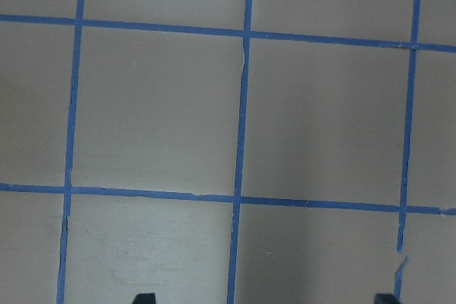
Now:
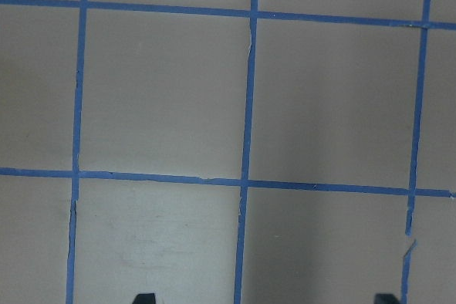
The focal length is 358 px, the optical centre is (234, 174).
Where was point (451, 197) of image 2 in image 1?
[441, 214]
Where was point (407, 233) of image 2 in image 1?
[399, 250]
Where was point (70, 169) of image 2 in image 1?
[62, 185]
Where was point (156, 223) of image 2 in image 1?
[148, 239]
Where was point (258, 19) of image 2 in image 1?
[251, 39]
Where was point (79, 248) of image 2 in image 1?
[69, 264]
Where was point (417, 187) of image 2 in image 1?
[407, 204]
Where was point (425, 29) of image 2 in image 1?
[414, 50]
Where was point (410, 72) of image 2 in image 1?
[400, 91]
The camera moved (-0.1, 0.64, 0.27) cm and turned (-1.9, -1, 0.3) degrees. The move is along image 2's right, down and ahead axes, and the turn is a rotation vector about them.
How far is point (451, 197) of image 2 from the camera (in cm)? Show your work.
Match in image 1: (441, 214)
Lens distortion: small
With the camera's turn undone = (441, 214) rotated by (1.9, 1, -0.3) degrees = (449, 201)
Disparity in y = 201 - 197 = 4 px, too small to triangulate
Depth ~ 51.0 cm
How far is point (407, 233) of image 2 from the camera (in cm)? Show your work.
Match in image 1: (399, 250)
Lens distortion: small
With the camera's turn undone = (399, 250) rotated by (1.9, 1, -0.3) degrees = (406, 237)
Disparity in y = 237 - 233 = 4 px, too small to triangulate
Depth ~ 51.1 cm
